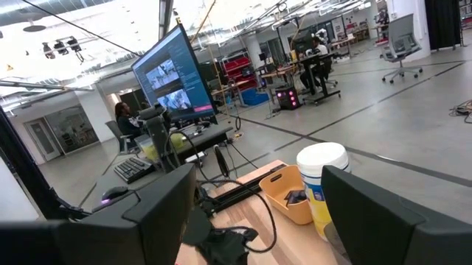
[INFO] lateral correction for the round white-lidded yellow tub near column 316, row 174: right
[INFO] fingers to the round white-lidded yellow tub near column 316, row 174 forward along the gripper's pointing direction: 13.3 inches
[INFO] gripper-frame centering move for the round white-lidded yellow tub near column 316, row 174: right 6.0 inches; down 7.7 inches
